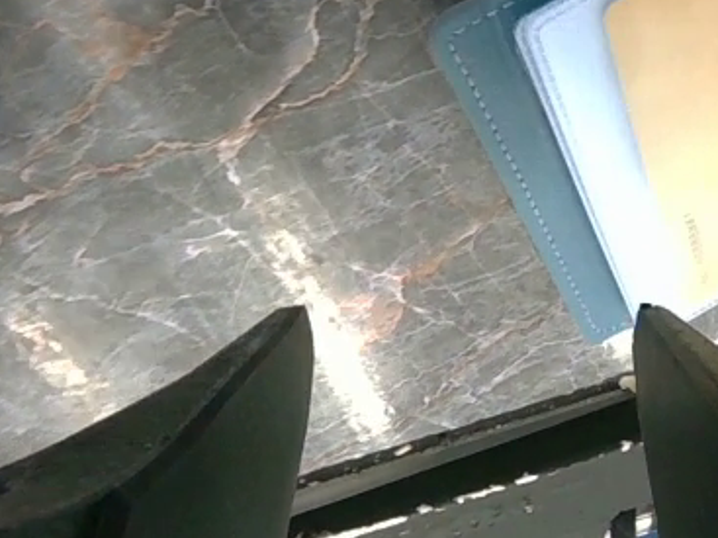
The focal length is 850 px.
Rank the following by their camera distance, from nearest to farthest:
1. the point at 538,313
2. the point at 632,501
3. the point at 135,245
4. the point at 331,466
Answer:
the point at 135,245
the point at 538,313
the point at 331,466
the point at 632,501

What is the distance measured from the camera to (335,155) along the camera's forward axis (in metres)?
0.170

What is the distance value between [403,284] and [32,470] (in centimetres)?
11.9

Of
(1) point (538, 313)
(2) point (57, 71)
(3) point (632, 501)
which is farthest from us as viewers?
(3) point (632, 501)

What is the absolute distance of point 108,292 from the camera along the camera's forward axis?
188mm

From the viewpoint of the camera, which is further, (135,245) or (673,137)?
(135,245)

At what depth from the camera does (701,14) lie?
141mm

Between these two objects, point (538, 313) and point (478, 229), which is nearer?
point (478, 229)

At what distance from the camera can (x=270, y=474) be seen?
0.122 metres

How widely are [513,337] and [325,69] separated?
0.300 ft

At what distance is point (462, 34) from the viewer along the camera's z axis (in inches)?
6.04

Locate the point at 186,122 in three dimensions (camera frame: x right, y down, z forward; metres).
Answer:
(-0.031, -0.027, 0.161)

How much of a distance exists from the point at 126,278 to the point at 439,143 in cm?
7.1

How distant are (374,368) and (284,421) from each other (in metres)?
0.087

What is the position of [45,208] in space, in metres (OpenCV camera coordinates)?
(-0.059, -0.012, 0.171)

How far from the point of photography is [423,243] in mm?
189

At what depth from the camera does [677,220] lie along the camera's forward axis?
0.174 m

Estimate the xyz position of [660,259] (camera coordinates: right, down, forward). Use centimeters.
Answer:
(6.7, -0.2, 18.1)

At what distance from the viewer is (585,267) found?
0.644 feet

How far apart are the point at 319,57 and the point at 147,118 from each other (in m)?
0.033

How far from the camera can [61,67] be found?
15.1cm

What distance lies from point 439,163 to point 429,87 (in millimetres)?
18

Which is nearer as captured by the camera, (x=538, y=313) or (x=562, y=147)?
(x=562, y=147)
